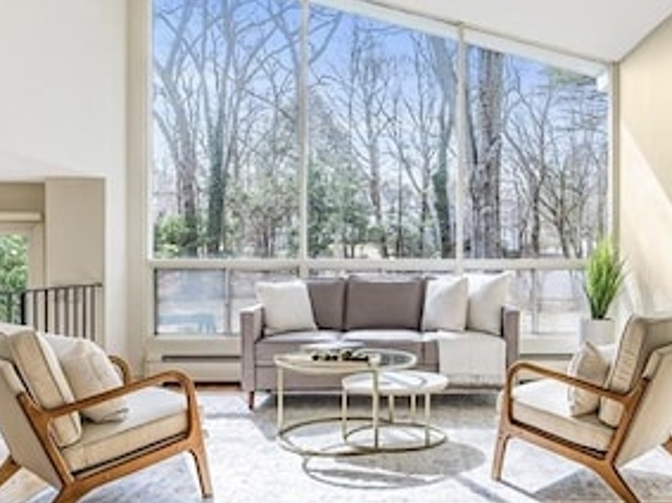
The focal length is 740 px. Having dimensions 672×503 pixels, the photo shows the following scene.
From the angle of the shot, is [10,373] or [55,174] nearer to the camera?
[10,373]

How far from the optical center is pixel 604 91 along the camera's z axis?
6.17m

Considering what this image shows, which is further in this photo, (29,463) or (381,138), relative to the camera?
(381,138)

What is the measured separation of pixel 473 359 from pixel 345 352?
122 centimetres

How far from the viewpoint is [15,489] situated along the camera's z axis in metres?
3.77

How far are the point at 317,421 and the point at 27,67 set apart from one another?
9.39ft

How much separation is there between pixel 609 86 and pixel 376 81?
6.60 feet

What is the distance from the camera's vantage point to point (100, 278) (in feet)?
19.8

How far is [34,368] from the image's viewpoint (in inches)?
118

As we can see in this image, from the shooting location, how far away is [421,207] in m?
6.48

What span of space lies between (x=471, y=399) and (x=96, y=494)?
2.77m

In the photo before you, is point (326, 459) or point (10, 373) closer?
point (10, 373)

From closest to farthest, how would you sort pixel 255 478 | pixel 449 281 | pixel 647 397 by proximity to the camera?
pixel 647 397 < pixel 255 478 < pixel 449 281

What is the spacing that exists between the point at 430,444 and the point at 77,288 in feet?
9.93

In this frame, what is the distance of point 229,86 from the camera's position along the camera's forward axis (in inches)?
262

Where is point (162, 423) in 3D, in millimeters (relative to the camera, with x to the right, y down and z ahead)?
(-741, 754, 3393)

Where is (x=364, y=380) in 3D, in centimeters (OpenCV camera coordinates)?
(18, 75, 436)

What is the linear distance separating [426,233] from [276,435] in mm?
2595

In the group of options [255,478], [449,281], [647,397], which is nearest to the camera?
[647,397]

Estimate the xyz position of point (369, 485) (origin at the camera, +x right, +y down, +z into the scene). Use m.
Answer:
(0.17, 1.10, 3.51)

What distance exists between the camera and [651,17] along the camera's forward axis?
4992mm

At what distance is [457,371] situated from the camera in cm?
519

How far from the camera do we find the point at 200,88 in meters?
6.67
